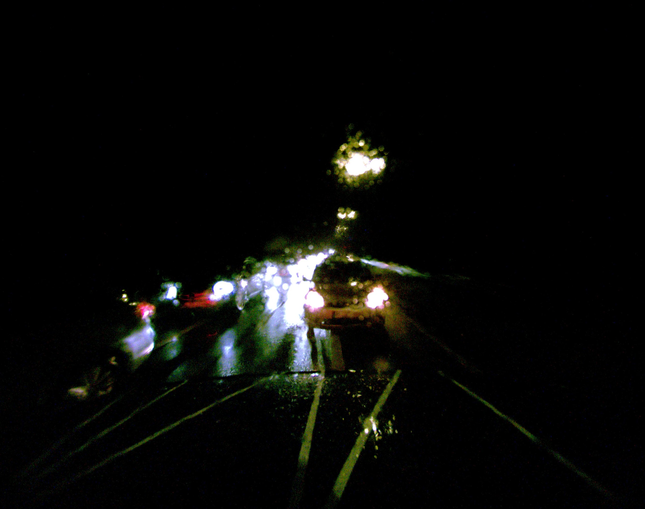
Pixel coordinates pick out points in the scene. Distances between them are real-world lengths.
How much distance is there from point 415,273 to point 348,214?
1710 inches

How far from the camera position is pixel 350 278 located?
6.17 meters

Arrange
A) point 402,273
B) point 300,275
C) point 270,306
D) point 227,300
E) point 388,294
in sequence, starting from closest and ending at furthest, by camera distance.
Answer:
point 227,300, point 270,306, point 388,294, point 402,273, point 300,275

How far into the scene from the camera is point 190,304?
563cm

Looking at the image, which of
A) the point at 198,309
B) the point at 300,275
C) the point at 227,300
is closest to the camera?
the point at 198,309

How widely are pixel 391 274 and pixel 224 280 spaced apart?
972cm

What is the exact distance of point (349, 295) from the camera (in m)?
4.40

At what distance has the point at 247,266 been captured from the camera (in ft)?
25.7

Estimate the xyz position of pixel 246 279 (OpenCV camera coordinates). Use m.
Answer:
(-2.41, 0.71, 7.04)

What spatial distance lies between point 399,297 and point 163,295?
707cm

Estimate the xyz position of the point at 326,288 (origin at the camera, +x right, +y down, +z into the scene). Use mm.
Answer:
(55, 661, 4681)

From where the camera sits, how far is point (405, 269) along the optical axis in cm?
1051

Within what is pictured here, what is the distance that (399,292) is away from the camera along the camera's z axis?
8.70 metres

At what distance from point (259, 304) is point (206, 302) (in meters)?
2.47

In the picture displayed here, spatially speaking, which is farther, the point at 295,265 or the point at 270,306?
the point at 295,265

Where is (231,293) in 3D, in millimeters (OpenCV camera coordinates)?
(-2510, 1003, 6153)

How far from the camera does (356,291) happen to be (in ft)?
15.1

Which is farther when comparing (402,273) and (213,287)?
(402,273)

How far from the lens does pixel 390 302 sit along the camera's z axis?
7372 millimetres

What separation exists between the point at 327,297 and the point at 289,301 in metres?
4.04

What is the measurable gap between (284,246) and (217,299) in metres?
3.60

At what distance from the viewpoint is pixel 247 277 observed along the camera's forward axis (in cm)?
715
